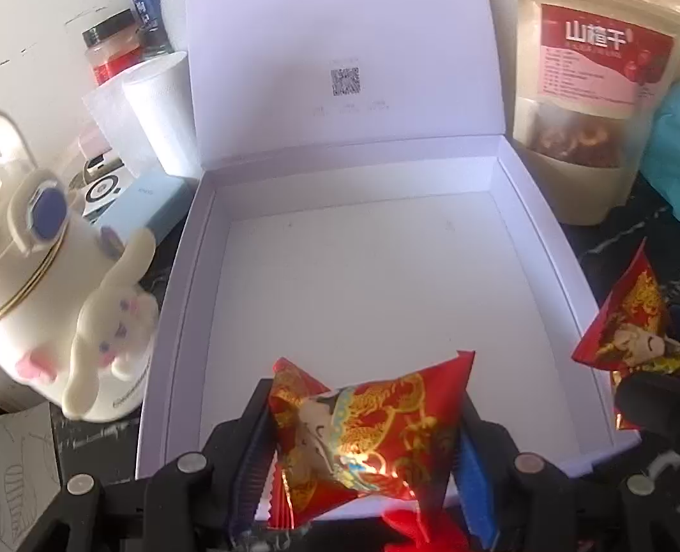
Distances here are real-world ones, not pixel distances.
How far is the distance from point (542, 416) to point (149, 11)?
459mm

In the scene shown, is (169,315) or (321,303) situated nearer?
(169,315)

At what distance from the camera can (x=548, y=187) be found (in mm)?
253

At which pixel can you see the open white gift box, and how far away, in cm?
[369, 286], 24.9 cm

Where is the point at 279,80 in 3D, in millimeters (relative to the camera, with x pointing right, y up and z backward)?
(-43, 133, -242)

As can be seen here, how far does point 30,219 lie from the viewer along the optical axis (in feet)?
0.39

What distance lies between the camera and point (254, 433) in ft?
0.27

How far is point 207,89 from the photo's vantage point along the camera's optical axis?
0.24 metres

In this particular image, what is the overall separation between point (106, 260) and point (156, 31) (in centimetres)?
21.3

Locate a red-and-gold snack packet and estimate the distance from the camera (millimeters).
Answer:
(369, 439), 86 millimeters

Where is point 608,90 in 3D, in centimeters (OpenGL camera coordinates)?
(17.0, 12.0, -18.7)

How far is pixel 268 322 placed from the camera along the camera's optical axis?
242 mm

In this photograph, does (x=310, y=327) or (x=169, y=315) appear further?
(x=310, y=327)

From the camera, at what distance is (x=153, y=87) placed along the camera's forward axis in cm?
24.4

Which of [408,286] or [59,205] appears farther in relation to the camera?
[408,286]

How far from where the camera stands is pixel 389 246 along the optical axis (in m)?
0.27

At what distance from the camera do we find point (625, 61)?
172 millimetres

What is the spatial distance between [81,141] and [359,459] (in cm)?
42.9

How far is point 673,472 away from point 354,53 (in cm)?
33.5
